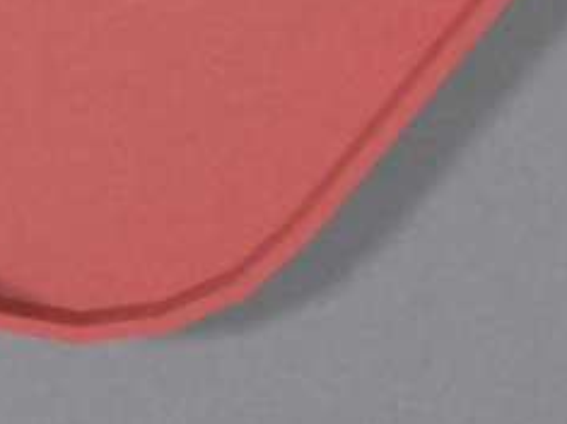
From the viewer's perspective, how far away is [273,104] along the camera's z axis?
17.0cm

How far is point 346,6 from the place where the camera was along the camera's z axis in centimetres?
16.8

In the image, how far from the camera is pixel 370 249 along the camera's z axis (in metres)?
0.179

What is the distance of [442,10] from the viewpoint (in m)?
0.169

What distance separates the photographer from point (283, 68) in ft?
0.554

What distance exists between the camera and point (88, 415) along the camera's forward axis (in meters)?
0.180

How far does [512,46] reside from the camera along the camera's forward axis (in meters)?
0.174
